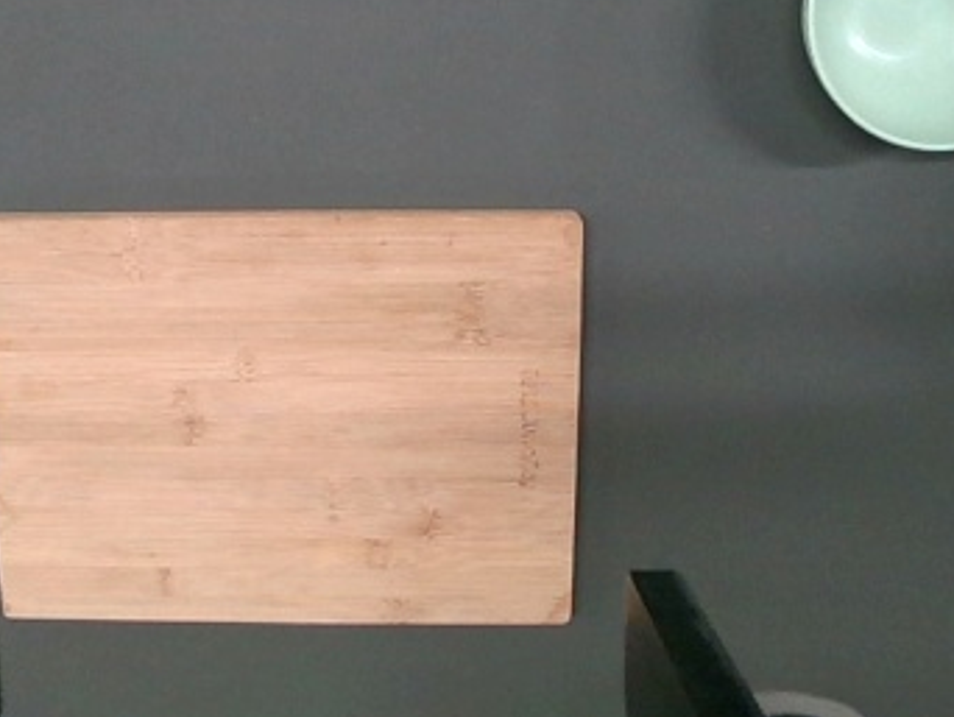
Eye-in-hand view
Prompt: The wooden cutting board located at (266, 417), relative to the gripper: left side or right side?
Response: left

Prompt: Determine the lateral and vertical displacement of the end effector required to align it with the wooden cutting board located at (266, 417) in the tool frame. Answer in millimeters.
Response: left by 55 millimetres, down by 77 millimetres

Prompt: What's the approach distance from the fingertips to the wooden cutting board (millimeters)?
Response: approximately 432 millimetres

